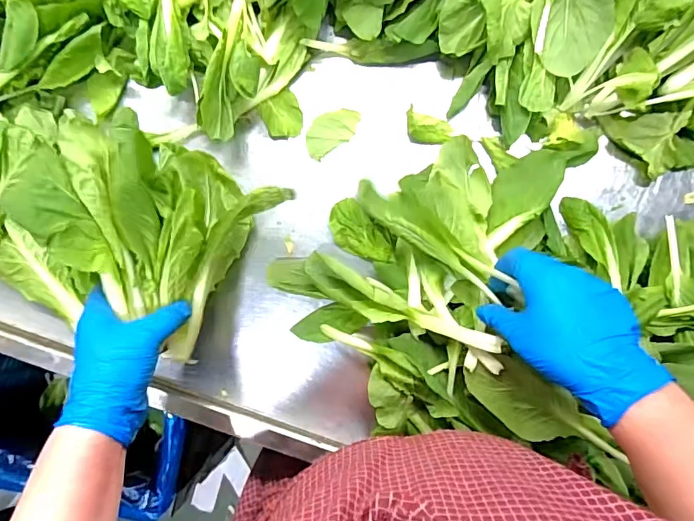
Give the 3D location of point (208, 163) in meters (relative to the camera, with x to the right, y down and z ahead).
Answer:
(-0.148, -0.104, 0.520)

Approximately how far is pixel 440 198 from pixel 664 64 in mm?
248

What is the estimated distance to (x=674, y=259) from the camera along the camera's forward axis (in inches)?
18.50

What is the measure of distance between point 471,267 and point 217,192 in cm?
27.8

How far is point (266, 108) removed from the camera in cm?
54.1

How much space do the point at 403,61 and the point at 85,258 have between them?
37.3cm

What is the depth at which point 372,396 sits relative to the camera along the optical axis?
1.562 feet

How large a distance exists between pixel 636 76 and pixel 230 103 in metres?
0.400

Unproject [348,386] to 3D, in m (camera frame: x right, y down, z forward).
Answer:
(0.001, 0.137, 0.530)

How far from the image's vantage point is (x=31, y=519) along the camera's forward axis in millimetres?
317

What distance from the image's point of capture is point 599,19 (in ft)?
1.556

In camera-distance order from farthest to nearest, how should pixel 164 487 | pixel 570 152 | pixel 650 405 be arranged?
pixel 164 487
pixel 570 152
pixel 650 405

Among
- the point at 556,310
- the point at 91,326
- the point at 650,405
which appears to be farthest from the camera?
the point at 91,326

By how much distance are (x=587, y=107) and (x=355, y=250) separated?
0.950 feet

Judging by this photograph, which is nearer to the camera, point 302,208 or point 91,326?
point 91,326

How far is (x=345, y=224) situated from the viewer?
0.522 meters

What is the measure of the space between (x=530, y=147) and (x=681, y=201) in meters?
0.168

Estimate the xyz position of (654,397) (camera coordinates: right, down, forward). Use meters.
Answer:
(0.203, 0.090, 0.321)

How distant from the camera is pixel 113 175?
1.387 ft

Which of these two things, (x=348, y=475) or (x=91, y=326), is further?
(x=91, y=326)

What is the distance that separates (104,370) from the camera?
0.373m

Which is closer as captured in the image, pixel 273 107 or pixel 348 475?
pixel 348 475

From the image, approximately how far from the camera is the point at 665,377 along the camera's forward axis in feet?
1.095
